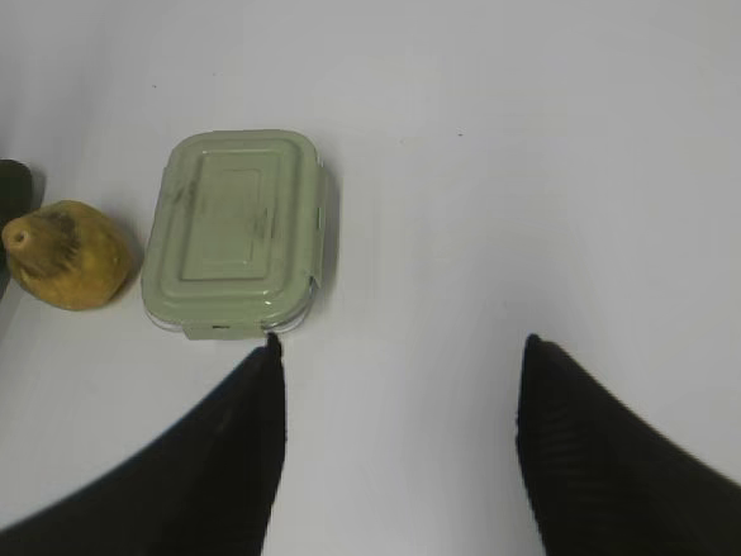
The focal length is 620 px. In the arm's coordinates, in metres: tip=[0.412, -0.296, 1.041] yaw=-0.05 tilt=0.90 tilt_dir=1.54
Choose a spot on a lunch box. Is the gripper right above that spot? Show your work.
Lunch box: at (238, 233)
Where the gripper would land: (407, 511)
Offset right in the image ≈ -0.100 m
Offset up in the image ≈ 0.156 m
Image right, in the arm's axes = (cos(yaw), sin(yaw)) = (cos(-0.05), sin(-0.05)) = (0.999, -0.050)
Image up, in the arm's axes = (-sin(yaw), cos(yaw)) = (0.050, 0.999)
Move = offset right * image right + offset up * image up = -0.100 * (0.999, -0.050) + 0.156 * (0.050, 0.999) = (-0.092, 0.161) m
Target = tip + move = (0.412, -0.296) + (-0.092, 0.161) = (0.320, -0.135) m
Length of the move = sqrt((-0.092)^2 + 0.161^2) = 0.185 m
Lined up (within 0.02 m)? 0.185 >= 0.02, so no
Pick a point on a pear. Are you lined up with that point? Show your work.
Pear: at (67, 253)
Where the gripper would land: (407, 511)
Offset right in the image ≈ -0.202 m
Offset up in the image ≈ 0.145 m
Image right, in the arm's axes = (cos(yaw), sin(yaw)) = (cos(-0.05), sin(-0.05)) = (0.999, -0.050)
Image up, in the arm's axes = (-sin(yaw), cos(yaw)) = (0.050, 0.999)
Move = offset right * image right + offset up * image up = -0.202 * (0.999, -0.050) + 0.145 * (0.050, 0.999) = (-0.195, 0.155) m
Target = tip + move = (0.412, -0.296) + (-0.195, 0.155) = (0.217, -0.141) m
Length of the move = sqrt((-0.195)^2 + 0.155^2) = 0.249 m
Lined up (within 0.02 m)? 0.249 >= 0.02, so no
